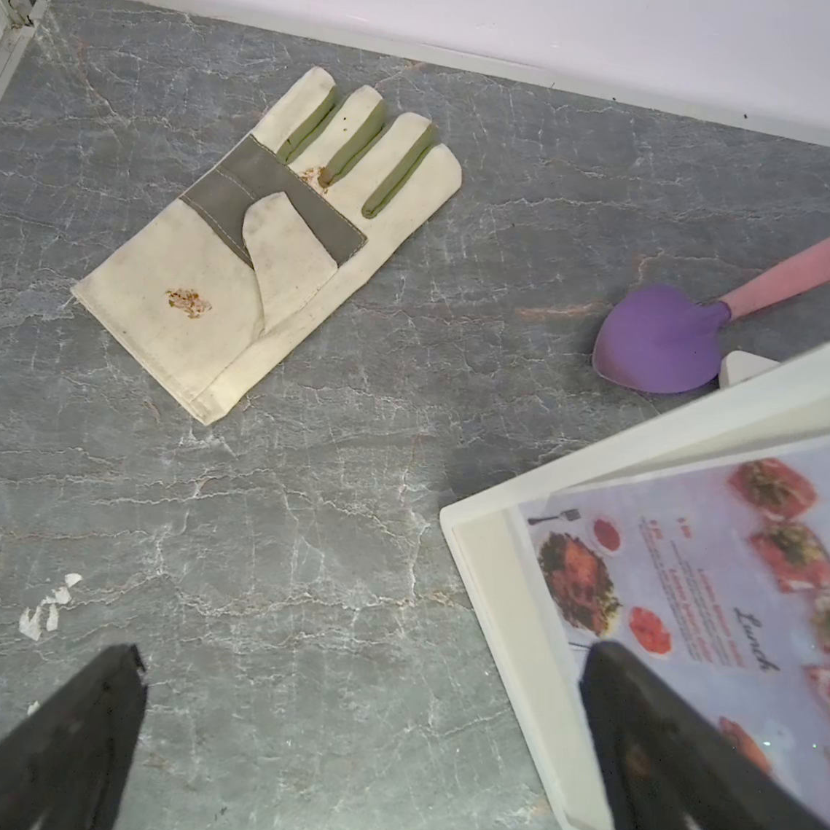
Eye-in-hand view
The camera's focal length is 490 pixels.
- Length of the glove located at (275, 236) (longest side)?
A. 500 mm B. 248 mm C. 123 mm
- B
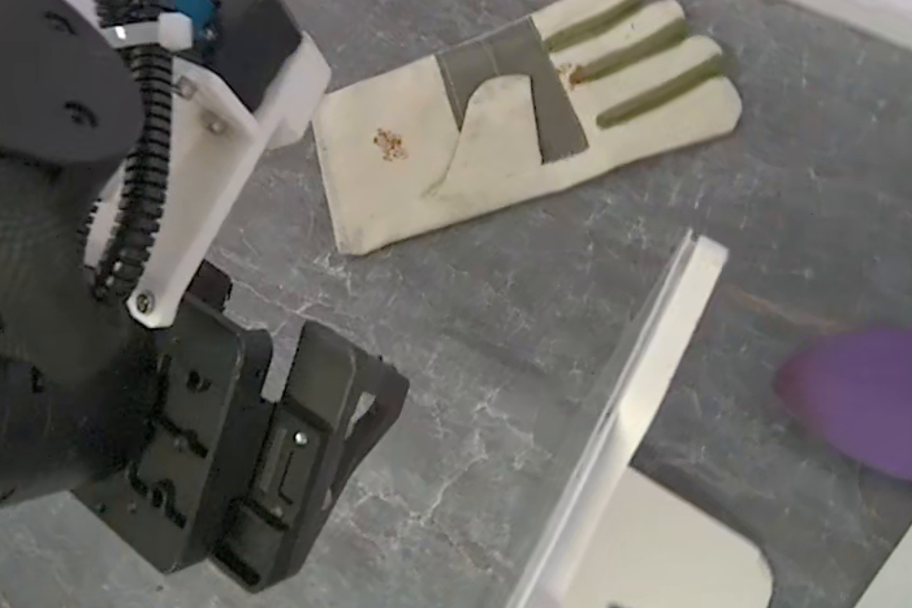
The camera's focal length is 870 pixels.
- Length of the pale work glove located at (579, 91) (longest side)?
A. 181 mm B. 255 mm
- B
